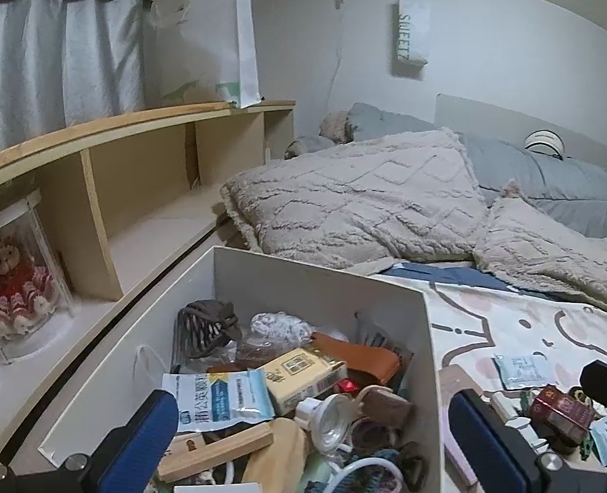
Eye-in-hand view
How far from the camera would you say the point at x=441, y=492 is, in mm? About 144 mm.
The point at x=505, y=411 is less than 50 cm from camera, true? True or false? True.
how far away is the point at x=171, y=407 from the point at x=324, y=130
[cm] About 101.7 cm.
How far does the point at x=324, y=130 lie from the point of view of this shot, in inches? About 39.7 in.
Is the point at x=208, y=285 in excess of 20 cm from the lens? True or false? True.
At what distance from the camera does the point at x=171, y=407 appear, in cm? About 9.7 cm.
